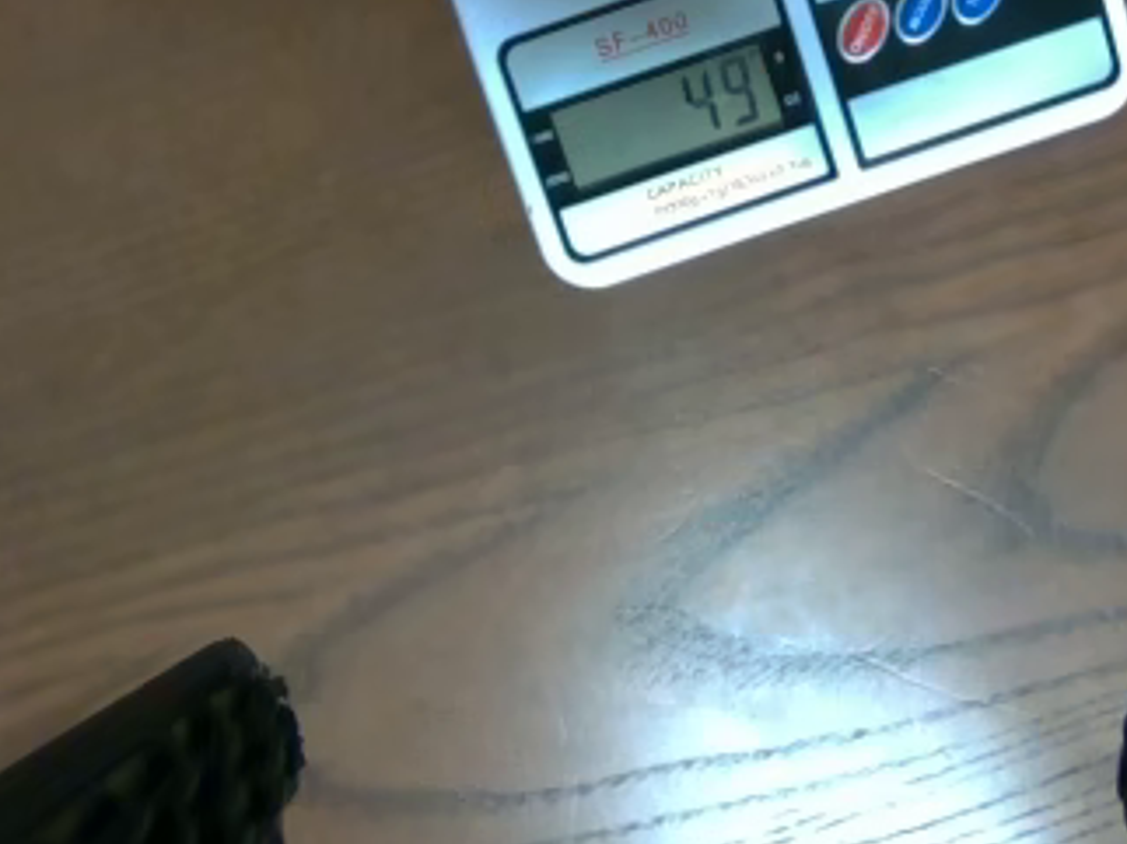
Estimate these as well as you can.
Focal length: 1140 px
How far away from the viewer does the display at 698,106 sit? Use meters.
Around 0.271 m
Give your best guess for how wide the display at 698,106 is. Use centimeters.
Around 2.1 cm
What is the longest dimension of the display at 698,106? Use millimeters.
Around 51 mm
